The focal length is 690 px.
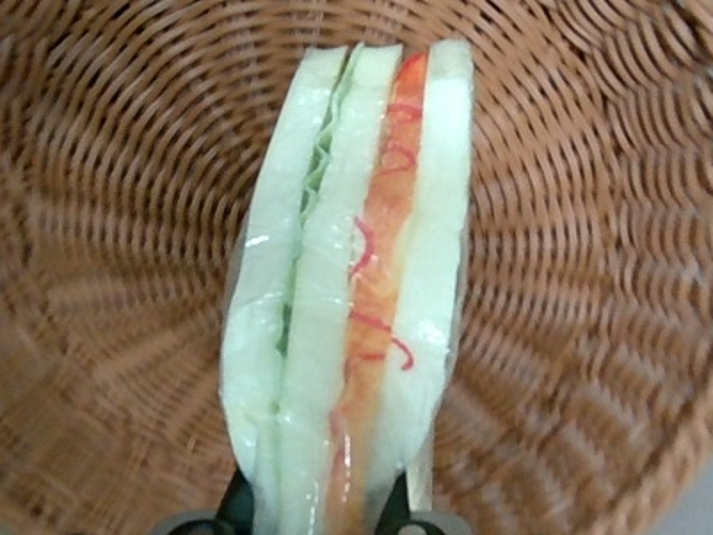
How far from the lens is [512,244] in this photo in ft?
0.804

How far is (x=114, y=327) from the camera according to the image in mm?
265

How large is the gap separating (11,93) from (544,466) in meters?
0.232

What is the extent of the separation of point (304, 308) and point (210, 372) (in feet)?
0.435

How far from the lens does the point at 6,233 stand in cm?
25.4

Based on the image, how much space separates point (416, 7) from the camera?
0.224 m

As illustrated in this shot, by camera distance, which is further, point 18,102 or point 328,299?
point 18,102

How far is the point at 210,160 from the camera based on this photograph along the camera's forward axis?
24.4 cm

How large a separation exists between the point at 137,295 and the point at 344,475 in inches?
5.96

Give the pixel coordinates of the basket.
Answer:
(18,178)

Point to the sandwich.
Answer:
[349, 356]

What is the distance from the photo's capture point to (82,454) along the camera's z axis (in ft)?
0.869

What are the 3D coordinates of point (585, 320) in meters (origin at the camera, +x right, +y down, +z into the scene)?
(0.086, 0.020, 0.256)

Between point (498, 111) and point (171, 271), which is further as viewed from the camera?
point (171, 271)

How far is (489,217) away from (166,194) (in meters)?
0.116

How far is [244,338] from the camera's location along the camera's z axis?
14.4 centimetres

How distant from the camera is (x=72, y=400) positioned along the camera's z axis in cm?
26.8

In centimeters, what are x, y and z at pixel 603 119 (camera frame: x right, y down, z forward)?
(8.5, -5.1, 23.3)

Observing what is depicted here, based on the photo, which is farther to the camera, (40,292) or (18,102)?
(40,292)
